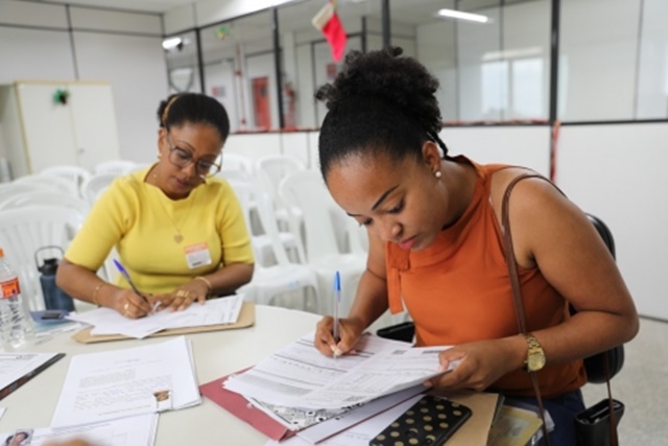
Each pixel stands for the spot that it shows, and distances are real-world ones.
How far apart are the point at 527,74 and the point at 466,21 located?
1271 millimetres

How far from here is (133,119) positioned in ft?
24.5

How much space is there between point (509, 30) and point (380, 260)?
6.71 metres

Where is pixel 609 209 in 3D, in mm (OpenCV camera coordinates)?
(1798, -89, 3264)

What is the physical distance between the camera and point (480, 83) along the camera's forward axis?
765 centimetres

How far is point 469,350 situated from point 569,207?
1.15 ft

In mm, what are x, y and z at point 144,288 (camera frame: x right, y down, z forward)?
(-655, 227, 1726)

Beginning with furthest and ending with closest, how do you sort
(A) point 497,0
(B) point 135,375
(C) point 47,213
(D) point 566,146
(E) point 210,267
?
(A) point 497,0, (D) point 566,146, (C) point 47,213, (E) point 210,267, (B) point 135,375

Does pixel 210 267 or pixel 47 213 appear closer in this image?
pixel 210 267

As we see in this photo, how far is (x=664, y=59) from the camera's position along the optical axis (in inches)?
219

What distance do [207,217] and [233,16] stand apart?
209 inches

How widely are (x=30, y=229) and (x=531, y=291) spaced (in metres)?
2.06

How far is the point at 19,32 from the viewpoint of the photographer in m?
6.34

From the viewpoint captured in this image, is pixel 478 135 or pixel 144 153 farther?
pixel 144 153

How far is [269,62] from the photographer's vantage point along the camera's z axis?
948 cm

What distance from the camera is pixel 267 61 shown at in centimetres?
950

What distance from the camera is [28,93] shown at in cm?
606

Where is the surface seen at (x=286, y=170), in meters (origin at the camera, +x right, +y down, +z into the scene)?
(-0.47, -0.52, 4.96)

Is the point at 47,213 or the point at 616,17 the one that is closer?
the point at 47,213

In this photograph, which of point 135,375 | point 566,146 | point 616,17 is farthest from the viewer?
point 616,17

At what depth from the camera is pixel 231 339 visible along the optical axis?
4.15 feet

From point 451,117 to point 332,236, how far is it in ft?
17.2

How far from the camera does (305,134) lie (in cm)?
564
